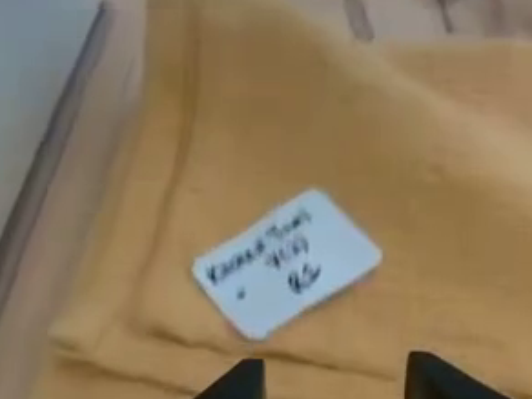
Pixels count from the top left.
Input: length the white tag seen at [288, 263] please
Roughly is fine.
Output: Roughly 5 centimeters.
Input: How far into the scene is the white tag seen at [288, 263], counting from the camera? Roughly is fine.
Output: Roughly 18 centimeters.
